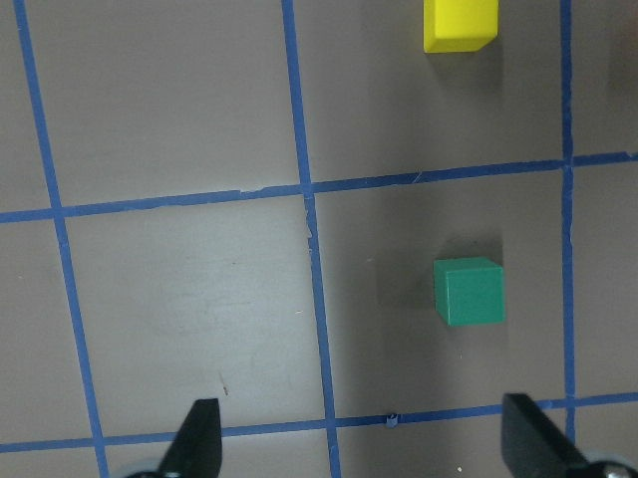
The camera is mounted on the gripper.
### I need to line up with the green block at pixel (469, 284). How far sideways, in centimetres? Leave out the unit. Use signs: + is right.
11.1

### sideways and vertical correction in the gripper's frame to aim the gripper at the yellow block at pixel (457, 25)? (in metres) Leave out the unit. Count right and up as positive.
[0.092, 0.203]

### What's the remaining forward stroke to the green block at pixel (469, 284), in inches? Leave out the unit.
9.3

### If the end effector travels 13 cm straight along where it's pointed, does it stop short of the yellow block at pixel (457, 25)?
yep

